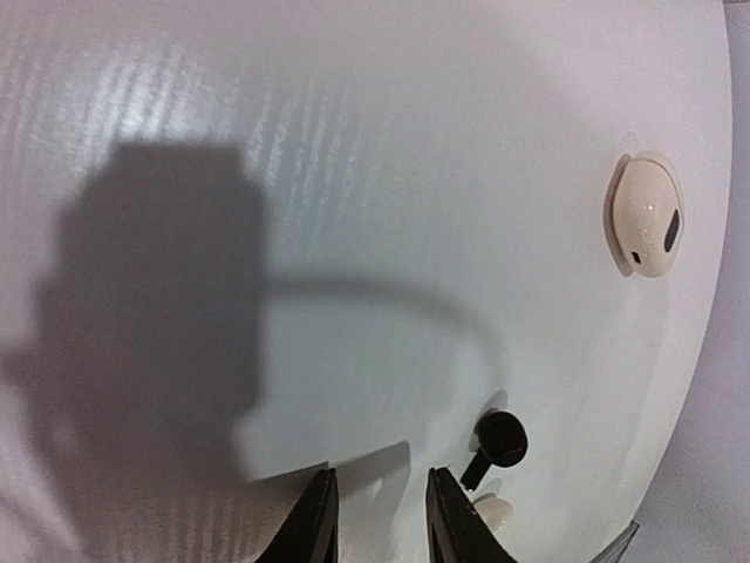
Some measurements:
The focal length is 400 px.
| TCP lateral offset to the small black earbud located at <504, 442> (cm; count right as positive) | 4 |
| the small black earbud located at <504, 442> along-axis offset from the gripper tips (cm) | 2 |
